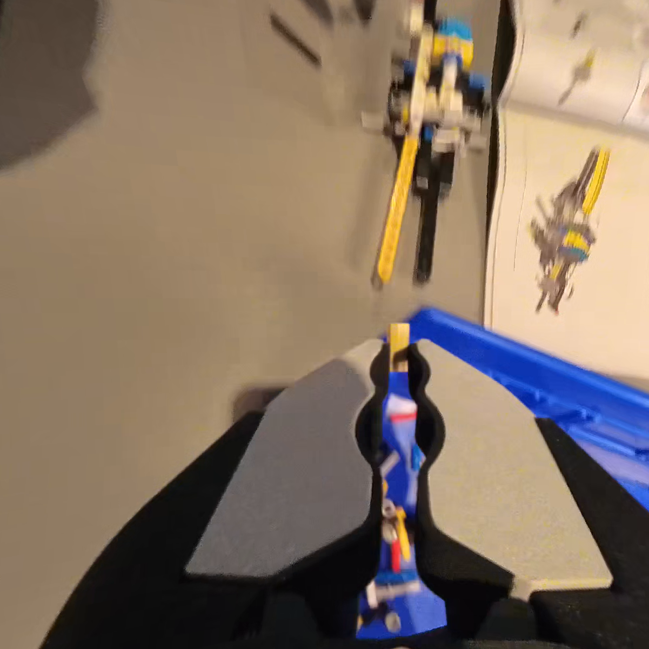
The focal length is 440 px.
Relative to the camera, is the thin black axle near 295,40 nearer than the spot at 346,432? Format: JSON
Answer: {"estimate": false}
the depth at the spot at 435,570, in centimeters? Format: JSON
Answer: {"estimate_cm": 6.6}
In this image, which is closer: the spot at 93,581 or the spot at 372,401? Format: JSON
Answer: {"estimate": "spot at 93,581"}
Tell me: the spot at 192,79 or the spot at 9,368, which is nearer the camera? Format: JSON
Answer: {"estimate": "spot at 9,368"}
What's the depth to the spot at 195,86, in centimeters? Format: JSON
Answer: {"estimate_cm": 33.0}
